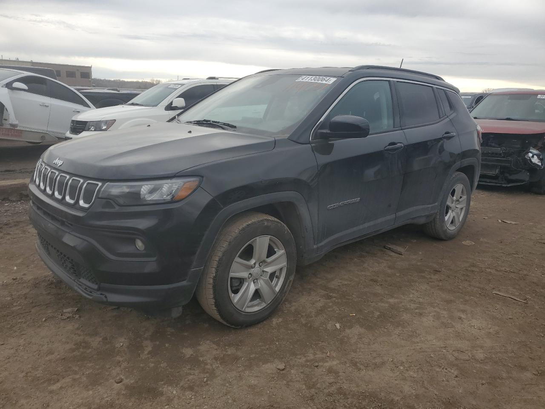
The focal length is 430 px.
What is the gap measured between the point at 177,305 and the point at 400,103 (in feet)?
9.27

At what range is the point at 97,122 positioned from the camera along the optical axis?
768 cm

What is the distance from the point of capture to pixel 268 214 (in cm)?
317

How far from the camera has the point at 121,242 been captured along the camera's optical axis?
249 centimetres

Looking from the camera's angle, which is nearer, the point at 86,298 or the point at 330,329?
the point at 86,298

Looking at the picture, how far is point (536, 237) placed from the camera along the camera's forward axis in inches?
212

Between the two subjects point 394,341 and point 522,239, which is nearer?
point 394,341

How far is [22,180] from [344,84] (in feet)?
16.5

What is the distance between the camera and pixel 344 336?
3012 millimetres

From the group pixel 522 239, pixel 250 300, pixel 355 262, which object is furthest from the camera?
pixel 522 239

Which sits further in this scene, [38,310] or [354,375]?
[38,310]

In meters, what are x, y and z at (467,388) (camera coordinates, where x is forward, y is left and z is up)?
(2.52, -1.13, -1.07)

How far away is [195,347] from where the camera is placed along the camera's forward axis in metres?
2.83

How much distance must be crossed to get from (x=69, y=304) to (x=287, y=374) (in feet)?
5.92

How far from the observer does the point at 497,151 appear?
24.8 ft

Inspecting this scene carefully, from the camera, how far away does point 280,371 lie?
2.62 meters

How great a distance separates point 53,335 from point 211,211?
4.64ft

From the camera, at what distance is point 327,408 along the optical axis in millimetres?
2334

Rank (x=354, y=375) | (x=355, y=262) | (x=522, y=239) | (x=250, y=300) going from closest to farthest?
(x=354, y=375) < (x=250, y=300) < (x=355, y=262) < (x=522, y=239)

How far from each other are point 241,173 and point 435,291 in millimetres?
2122

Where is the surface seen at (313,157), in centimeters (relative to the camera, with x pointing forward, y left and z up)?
(322, -30, 35)

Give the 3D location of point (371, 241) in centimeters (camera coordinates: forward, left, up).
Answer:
(501, -114, -43)

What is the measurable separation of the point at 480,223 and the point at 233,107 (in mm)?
3945
